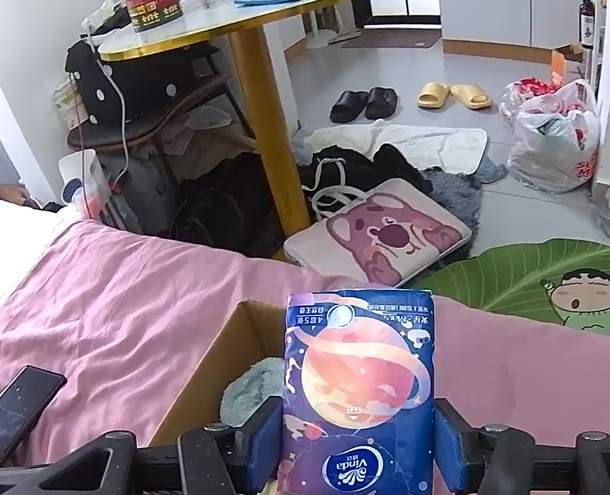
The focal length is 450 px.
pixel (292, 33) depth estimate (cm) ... 255.1
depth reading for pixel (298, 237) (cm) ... 110.4
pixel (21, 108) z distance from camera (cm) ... 117.7
